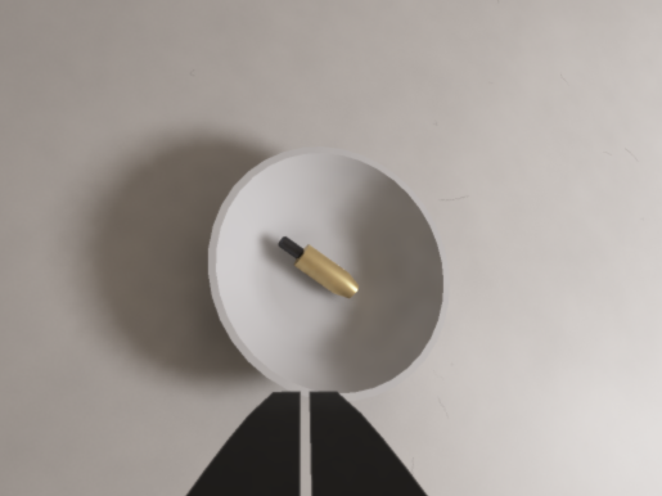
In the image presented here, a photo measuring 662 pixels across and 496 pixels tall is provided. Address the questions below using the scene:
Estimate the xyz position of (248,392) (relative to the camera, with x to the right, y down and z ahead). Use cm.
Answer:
(-3.4, 5.9, 22.5)

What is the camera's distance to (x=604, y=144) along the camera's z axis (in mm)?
344

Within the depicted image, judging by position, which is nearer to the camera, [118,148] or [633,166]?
[118,148]

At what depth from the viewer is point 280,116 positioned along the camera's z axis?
0.865 ft

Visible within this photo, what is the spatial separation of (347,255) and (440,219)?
5.9cm

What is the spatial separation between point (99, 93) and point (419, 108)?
0.161 metres

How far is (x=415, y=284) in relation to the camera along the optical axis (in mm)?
248

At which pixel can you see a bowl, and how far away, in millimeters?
[352,235], 257 millimeters

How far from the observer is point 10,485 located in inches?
7.36

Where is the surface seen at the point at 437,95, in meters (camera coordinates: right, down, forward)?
(0.058, -0.084, 0.304)

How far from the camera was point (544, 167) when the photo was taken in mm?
320

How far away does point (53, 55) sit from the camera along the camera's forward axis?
229 mm

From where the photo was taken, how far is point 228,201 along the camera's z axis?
0.212m

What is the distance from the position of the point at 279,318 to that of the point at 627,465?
200mm

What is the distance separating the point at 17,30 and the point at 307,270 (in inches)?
6.28

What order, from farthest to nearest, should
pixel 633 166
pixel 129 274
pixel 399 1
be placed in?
1. pixel 633 166
2. pixel 399 1
3. pixel 129 274

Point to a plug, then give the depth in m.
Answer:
(320, 267), 0.235 m

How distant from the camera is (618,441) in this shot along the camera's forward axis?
291 millimetres

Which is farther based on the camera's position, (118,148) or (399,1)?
(399,1)
